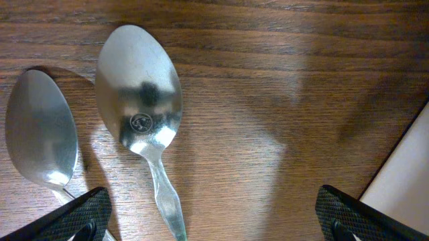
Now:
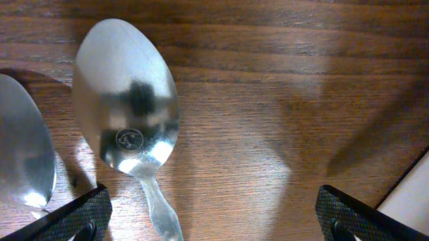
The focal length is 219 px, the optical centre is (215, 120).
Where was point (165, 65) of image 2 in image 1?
[171, 63]
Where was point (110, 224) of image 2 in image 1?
[117, 210]
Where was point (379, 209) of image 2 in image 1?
[363, 197]
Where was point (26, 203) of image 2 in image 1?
[50, 180]
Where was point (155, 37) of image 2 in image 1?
[162, 40]
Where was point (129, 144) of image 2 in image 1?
[140, 127]
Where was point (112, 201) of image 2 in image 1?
[121, 187]
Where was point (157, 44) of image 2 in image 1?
[164, 45]
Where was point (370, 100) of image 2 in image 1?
[345, 93]
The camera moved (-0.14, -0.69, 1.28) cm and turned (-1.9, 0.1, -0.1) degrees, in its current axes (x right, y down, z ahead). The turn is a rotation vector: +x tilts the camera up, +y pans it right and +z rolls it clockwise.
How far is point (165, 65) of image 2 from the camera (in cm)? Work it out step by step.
Match in image 1: (171, 63)
Lens distortion: small
Corrected for the turn = (171, 63) rotated by (1.9, -0.1, 0.1) degrees = (170, 55)
Shift in y = 55 - 65 = -10 px
Pixels from centre = 55 - 120 = -65 px
Depth = (focal length * move down - pixels from centre * move ahead) / shift = (219 * (-0.69) - (-65) * 1.28) / (-10) = (-151.11 - (-83.2)) / (-10) = -67.91 / (-10) = 6.8 cm
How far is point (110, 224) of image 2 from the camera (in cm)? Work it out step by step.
Match in image 1: (117, 210)
Lens distortion: small
Corrected for the turn = (117, 210) rotated by (1.9, -0.1, 0.1) degrees = (118, 202)
Shift in y = 202 - 224 = -22 px
Pixels from centre = 202 - 120 = 82 px
Depth = (focal length * move down - pixels from centre * move ahead) / shift = (219 * (-0.69) - 82 * 1.28) / (-22) = (-151.11 - 104.96) / (-22) = -256.07 / (-22) = 11.6 cm
